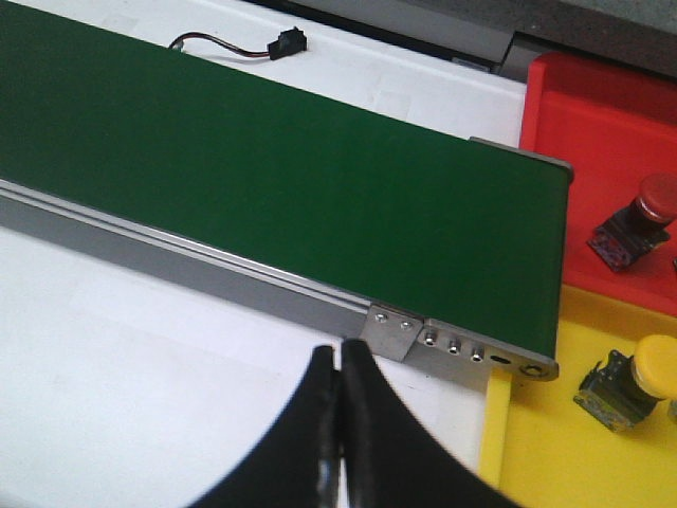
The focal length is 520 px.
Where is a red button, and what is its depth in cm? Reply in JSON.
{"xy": [659, 185], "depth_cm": 36.7}
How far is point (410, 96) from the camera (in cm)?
49.8
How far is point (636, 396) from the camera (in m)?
0.315
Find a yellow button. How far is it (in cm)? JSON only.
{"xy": [657, 349], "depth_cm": 30.1}
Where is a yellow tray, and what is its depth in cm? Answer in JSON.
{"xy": [548, 454], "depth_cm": 33.8}
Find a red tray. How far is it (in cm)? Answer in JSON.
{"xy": [600, 116], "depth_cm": 51.1}
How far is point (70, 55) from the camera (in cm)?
38.9
